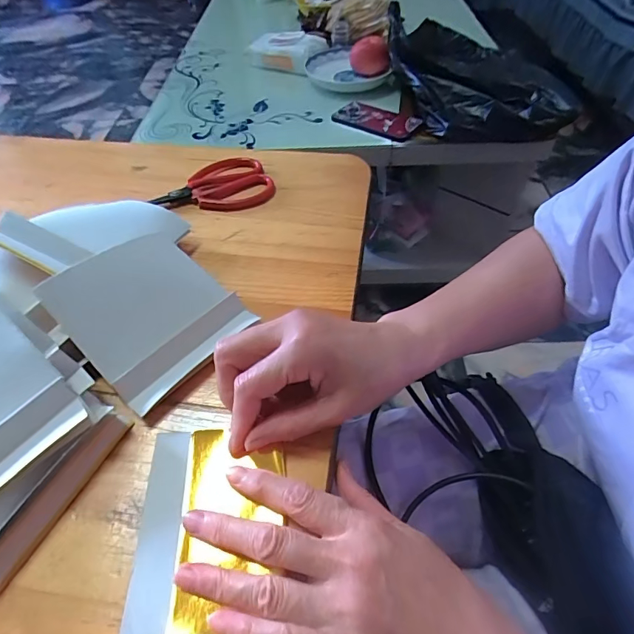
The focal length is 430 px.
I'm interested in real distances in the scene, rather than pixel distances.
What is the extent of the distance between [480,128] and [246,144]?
1.416ft

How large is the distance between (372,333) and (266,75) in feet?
3.127

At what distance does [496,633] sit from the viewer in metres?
0.214

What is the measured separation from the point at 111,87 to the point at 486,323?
232.9 cm

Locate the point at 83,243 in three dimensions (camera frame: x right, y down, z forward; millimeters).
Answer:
(-189, -59, 345)

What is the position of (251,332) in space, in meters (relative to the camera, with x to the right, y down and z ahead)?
(-0.042, 0.010, 0.276)

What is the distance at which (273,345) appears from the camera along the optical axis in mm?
272

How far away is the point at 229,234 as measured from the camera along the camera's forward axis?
0.429m

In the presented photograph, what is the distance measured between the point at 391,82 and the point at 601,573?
3.146ft

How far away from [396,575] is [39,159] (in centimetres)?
57.3

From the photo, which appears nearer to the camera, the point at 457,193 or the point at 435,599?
the point at 435,599

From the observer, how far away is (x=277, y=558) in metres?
0.224

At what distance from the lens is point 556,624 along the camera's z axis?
0.285 metres

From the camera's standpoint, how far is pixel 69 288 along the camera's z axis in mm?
315

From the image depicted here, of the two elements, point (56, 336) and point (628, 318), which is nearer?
point (628, 318)

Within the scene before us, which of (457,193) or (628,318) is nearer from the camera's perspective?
(628,318)

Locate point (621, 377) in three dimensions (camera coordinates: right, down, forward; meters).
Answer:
(0.191, 0.038, 0.269)

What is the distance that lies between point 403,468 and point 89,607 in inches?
9.21

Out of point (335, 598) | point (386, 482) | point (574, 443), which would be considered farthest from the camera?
point (574, 443)

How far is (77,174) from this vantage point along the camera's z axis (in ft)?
1.636

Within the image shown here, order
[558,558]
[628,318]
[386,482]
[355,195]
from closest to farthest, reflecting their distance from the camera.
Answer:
[628,318], [558,558], [386,482], [355,195]

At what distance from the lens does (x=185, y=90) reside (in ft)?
3.227

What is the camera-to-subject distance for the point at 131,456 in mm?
286
